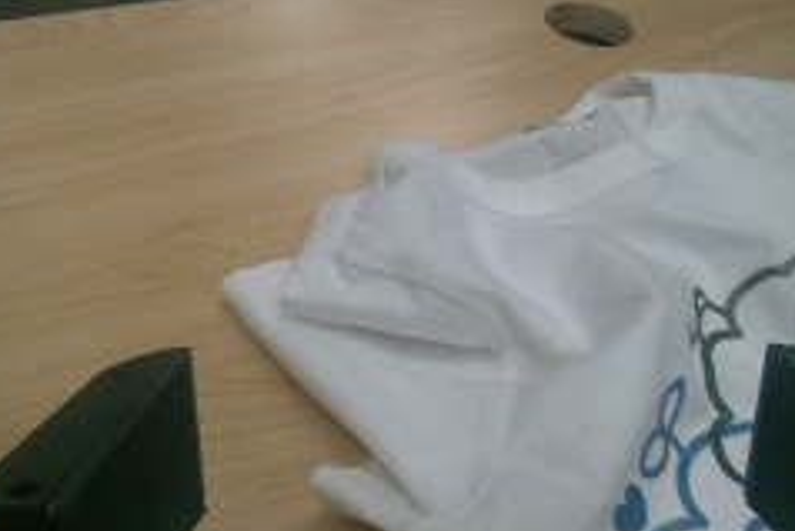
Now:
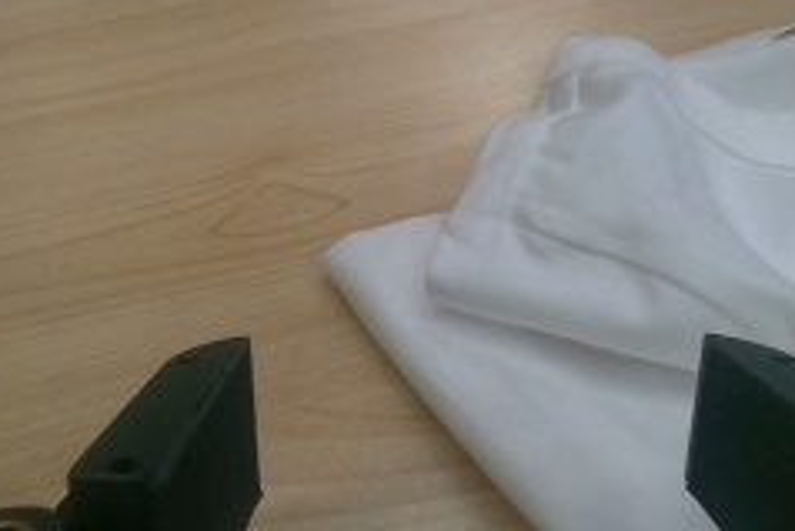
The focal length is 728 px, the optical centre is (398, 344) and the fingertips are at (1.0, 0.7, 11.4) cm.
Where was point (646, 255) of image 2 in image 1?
[412, 275]
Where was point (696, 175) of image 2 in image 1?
[452, 225]
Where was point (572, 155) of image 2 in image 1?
[369, 217]
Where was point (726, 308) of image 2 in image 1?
[461, 302]
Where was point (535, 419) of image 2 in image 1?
[356, 377]
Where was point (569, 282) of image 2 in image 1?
[367, 294]
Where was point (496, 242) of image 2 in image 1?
[323, 273]
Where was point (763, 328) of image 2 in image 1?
[483, 313]
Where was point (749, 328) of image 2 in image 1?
[475, 313]
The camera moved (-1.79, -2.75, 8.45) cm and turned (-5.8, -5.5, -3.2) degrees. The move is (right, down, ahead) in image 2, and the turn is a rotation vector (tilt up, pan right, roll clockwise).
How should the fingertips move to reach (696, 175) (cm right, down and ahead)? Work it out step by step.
Same point in image 1: (452, 225)
Lens distortion: small
Corrected for the turn = (452, 225) rotated by (5.8, 5.5, 3.2) degrees = (534, 151)
Disparity in x = 534 − 696 = -162 px
Pixels from centre = 534 − 398 = 136 px
Depth = (focal length × move right − pixels from centre × move ahead) / disparity = (728 × (-1.79) − 136 × 8.45) / (-162) = (-1303.12 − 1149.2) / (-162) = -2452.32 / (-162) = 15.1 cm
Right of the camera = (x − centre x) × depth / focal length = (696 − 398) × 15.1 / 728 = 6.2 cm
Down from the camera = (y − centre y) × depth / focal length = (175 − 344) × 15.1 / 728 = -3.5 cm
Offset = (right, down, depth) − fingertips = (6.2, -3.5, 15.1) − (1.0, 0.7, 11.4) = (5.2, -4.2, 3.7) cm
Would closing now pinch that exact spot? no
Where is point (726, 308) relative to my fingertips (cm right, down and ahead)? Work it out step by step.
Same point in image 1: (461, 302)
Lens distortion: small
Corrected for the turn = (461, 302) rotated by (5.8, 5.5, 3.2) degrees = (538, 232)
Disparity in x = 538 − 726 = -188 px
Pixels from centre = 538 − 398 = 140 px
Depth = (focal length × move right − pixels from centre × move ahead) / disparity = (728 × (-1.79) − 140 × 8.45) / (-188) = (-1303.12 − 1183) / (-188) = -2486.12 / (-188) = 13.2 cm
Right of the camera = (x − centre x) × depth / focal length = (726 − 398) × 13.2 / 728 = 5.9 cm
Down from the camera = (y − centre y) × depth / focal length = (308 − 344) × 13.2 / 728 = -0.7 cm
Offset = (right, down, depth) − fingertips = (5.9, -0.7, 13.2) − (1.0, 0.7, 11.4) = (4.9, -1.4, 1.8) cm
Would closing now pinch that exact spot? no
